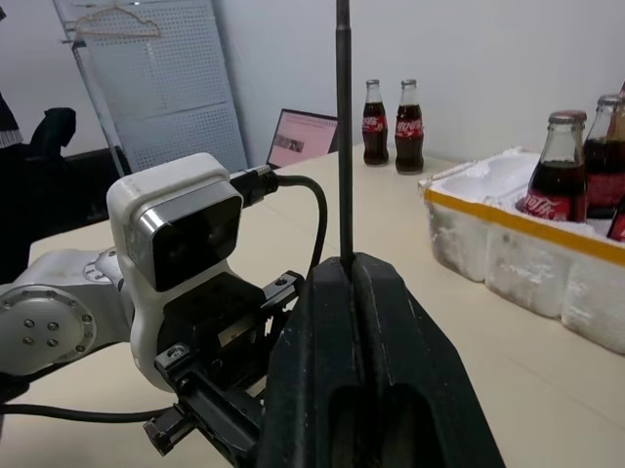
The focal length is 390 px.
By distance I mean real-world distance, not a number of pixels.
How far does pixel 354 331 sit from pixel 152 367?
13.8 centimetres

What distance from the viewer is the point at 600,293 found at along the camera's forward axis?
1.014ft

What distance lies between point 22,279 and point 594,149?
482mm

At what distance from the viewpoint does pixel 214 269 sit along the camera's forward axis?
0.18 m

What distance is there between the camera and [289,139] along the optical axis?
1204mm

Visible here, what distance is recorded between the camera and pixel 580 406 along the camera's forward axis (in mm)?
284

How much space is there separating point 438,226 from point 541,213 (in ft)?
0.36

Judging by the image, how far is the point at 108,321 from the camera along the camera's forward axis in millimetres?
215

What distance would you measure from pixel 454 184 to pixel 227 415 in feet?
1.26

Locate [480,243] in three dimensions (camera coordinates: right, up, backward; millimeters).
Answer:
(179, -9, -398)

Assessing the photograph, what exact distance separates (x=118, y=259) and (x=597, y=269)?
34.2 cm

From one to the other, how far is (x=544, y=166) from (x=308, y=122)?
868 millimetres

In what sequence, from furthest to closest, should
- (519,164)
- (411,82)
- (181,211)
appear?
(411,82) > (519,164) > (181,211)

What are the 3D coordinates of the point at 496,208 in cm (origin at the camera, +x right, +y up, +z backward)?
(18.0, 2.6, -36.5)

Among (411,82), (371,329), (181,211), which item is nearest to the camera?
(371,329)

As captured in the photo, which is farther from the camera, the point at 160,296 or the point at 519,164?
the point at 519,164

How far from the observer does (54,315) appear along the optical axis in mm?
205

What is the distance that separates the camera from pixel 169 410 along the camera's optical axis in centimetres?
15.3

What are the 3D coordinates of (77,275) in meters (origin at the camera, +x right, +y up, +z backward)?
(-0.128, -0.023, -0.213)

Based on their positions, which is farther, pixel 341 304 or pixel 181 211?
pixel 181 211

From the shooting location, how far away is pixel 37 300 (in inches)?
7.93

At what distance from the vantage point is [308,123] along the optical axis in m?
1.14

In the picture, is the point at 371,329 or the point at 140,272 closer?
the point at 371,329
